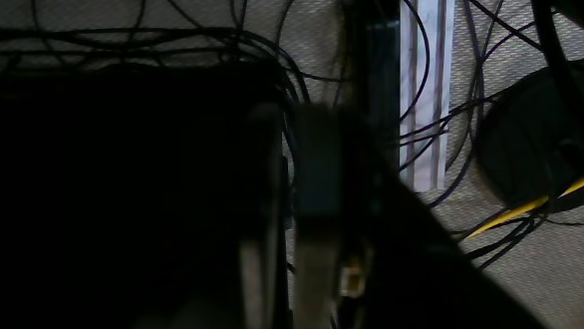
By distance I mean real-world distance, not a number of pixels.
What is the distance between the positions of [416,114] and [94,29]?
0.413 m

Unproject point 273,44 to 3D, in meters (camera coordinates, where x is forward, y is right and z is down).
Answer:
(0.679, -0.023, -0.149)

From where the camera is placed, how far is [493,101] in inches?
27.68

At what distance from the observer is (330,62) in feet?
2.262

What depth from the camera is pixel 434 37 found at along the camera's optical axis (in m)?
0.648

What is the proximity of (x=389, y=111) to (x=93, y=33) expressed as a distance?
37.7 cm

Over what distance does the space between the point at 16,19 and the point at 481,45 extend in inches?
22.17

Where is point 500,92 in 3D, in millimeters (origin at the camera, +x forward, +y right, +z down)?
(699, 271, -93)

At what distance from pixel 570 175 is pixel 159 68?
57.1 cm

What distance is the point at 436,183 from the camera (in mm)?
761

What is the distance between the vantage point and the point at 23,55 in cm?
67.5

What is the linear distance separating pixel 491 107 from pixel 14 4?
602 mm

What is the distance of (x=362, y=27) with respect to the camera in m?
0.649

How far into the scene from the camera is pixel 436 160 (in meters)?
0.740

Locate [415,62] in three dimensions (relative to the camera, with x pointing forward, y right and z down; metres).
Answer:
(0.661, 0.150, -0.124)

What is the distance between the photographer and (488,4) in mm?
639

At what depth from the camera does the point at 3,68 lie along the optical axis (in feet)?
2.239

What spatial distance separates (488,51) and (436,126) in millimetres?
113
